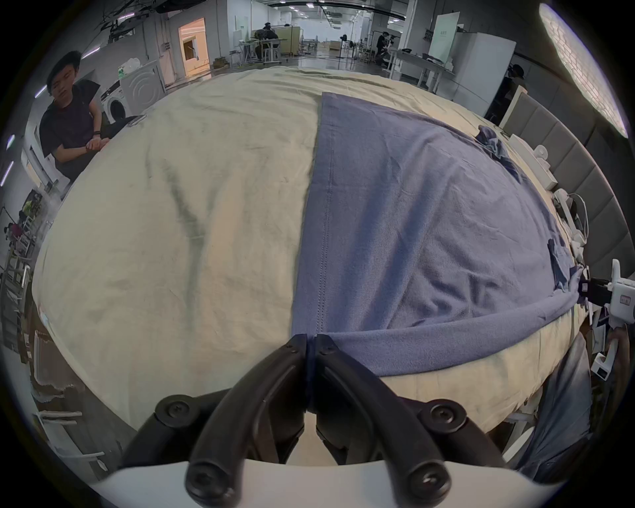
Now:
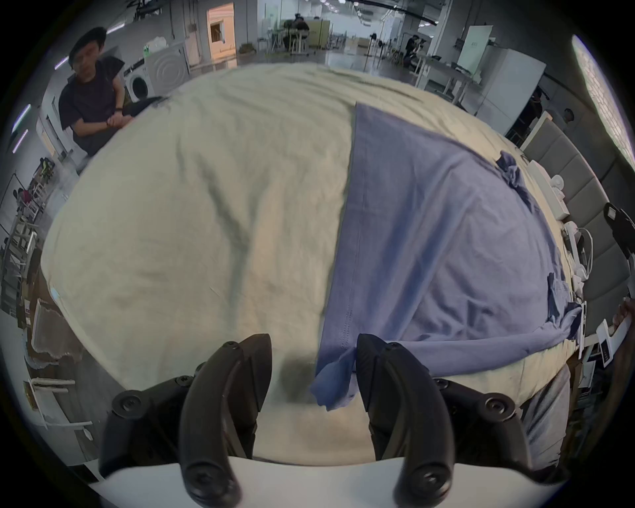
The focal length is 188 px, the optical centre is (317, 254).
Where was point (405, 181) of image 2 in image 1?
[377, 156]
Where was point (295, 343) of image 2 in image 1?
[260, 344]
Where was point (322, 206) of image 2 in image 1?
[284, 189]
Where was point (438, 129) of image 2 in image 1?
[410, 110]
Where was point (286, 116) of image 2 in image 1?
[251, 113]
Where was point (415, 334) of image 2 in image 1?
[407, 321]
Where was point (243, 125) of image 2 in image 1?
[208, 127]
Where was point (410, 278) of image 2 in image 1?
[394, 256]
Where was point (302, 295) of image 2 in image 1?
[264, 287]
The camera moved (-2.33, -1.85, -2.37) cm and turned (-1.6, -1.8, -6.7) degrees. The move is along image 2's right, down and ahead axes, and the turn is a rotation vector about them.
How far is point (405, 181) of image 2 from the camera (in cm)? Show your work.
Match in image 1: (377, 156)
Lens distortion: too large to triangulate
Depth ≈ 22.4 cm
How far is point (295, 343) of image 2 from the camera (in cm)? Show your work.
Match in image 1: (260, 344)
Lens distortion: too large to triangulate
Depth ≈ 13.9 cm
